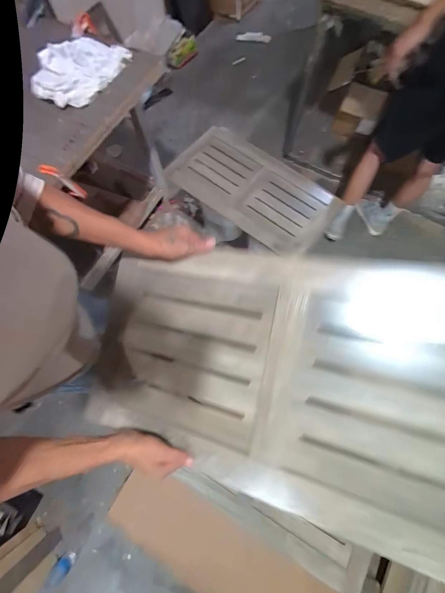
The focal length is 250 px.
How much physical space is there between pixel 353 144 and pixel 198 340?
1843mm

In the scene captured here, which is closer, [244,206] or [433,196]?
[244,206]

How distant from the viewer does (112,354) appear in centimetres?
58.8

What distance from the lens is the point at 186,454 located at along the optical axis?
0.437m

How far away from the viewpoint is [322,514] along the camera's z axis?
36.0 cm

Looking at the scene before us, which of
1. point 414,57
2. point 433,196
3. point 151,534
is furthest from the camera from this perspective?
point 433,196

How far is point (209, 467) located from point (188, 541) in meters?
0.995

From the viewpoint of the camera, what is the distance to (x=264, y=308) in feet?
1.422

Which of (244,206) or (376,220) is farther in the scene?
(376,220)

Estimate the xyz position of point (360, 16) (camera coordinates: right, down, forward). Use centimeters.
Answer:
(55.9, -113.1, 100.6)

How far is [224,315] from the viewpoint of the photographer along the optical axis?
0.456 metres

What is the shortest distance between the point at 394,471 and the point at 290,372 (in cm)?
18.9

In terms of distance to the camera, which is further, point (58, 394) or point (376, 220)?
point (376, 220)

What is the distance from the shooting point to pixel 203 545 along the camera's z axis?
104.6 cm

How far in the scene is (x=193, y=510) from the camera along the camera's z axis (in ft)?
3.747

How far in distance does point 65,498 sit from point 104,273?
1.107 meters

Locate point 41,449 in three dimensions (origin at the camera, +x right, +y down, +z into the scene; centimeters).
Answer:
(-27.7, 23.5, 38.1)

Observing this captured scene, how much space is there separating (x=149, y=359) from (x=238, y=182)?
96.2cm

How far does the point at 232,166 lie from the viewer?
1195 millimetres

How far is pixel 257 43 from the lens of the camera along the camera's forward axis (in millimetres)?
1935

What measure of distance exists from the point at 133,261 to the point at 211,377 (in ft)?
0.973

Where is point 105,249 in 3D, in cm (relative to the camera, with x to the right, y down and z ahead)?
(-65.2, -26.5, 139.4)

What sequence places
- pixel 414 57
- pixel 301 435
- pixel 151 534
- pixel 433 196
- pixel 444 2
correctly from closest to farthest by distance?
1. pixel 301 435
2. pixel 444 2
3. pixel 151 534
4. pixel 414 57
5. pixel 433 196
